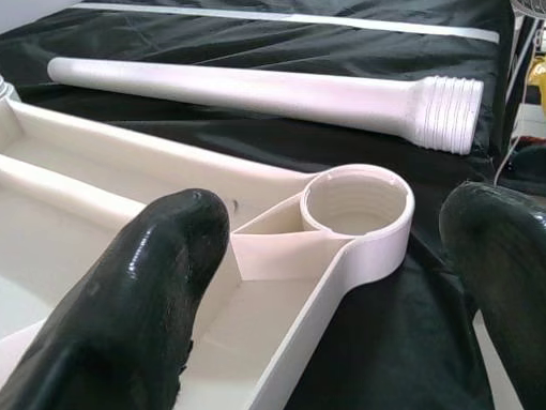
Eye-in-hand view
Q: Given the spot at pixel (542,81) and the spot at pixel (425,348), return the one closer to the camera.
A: spot at pixel (425,348)
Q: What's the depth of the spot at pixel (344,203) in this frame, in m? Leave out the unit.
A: 0.224
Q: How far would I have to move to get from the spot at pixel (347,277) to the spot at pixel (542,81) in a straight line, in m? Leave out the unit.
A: 0.933
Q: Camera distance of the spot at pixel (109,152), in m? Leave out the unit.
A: 0.293
